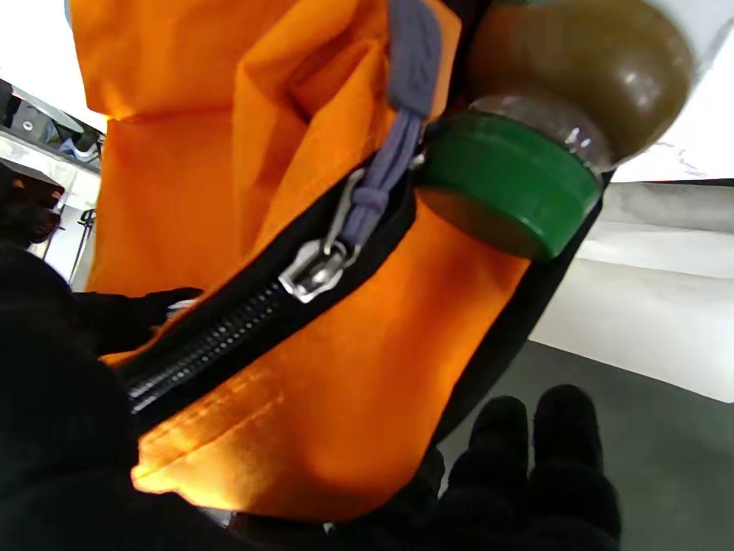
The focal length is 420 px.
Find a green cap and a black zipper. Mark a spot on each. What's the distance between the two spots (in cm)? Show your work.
Green cap: at (503, 182), depth ≈ 8.3 cm
Black zipper: at (252, 314), depth ≈ 8.1 cm
Offset in the image plane ≈ 5.6 cm
Depth offset = 8.3 - 8.1 = 0.2 cm
Total distance = √(offset in the image plane² + depth offset²) = √(5.6² + 0.2²) = 5.6 cm
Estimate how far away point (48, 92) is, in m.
0.709
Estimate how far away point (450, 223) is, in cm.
10.0
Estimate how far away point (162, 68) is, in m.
0.184
